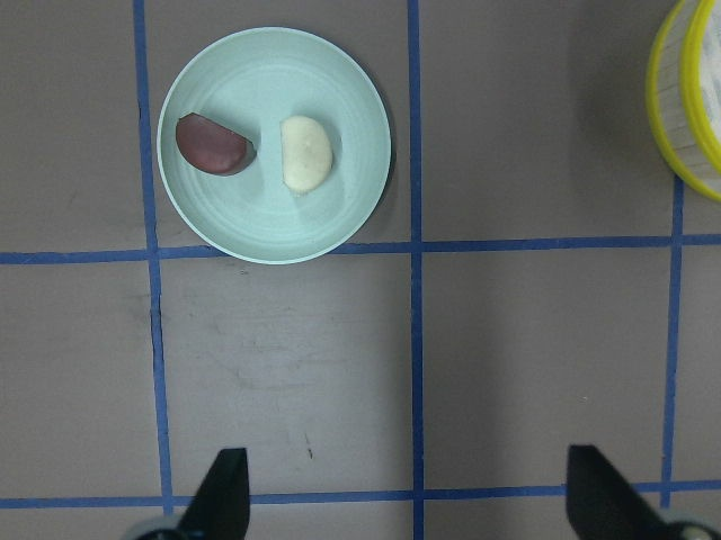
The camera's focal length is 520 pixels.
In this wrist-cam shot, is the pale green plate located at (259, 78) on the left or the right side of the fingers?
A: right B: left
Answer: B: left
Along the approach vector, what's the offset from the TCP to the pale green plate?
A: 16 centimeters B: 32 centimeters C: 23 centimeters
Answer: B: 32 centimeters
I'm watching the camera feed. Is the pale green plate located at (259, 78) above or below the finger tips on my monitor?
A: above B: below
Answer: A: above
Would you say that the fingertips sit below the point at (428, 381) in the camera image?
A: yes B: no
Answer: A: yes
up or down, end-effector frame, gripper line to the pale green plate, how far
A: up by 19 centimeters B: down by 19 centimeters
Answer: A: up by 19 centimeters
